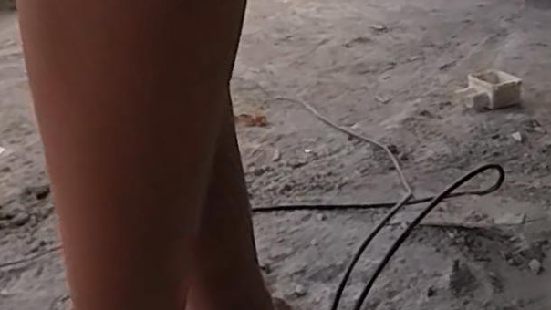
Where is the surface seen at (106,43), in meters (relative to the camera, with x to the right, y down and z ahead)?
(-0.061, -0.042, 0.229)

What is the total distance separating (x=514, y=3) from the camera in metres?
2.27

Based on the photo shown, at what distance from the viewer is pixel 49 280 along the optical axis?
0.72m

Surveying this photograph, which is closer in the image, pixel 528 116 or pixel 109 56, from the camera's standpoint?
pixel 109 56

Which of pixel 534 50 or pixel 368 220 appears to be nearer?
pixel 368 220

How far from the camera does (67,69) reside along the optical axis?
24.0 centimetres

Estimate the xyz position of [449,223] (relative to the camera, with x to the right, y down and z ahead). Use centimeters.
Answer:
(20.9, 8.2, 70.8)

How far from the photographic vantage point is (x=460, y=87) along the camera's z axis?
119.9cm

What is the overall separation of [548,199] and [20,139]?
0.88 m

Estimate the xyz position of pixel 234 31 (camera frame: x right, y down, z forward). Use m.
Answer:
(-0.016, -0.050, 0.243)

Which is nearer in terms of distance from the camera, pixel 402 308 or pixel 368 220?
pixel 402 308

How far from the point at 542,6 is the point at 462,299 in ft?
6.00

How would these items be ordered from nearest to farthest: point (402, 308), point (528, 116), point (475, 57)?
point (402, 308)
point (528, 116)
point (475, 57)

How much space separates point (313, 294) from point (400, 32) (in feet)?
4.57

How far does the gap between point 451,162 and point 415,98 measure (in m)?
0.32

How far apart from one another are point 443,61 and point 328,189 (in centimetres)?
82.7

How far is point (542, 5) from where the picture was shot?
6.973ft

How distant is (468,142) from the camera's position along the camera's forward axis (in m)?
0.96

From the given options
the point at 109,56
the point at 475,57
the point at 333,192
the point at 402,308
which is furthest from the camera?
the point at 475,57

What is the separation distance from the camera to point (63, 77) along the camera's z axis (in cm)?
24.2

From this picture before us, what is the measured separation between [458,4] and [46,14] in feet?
7.75

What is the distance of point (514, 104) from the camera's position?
1.09m

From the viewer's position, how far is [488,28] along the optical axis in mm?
1713
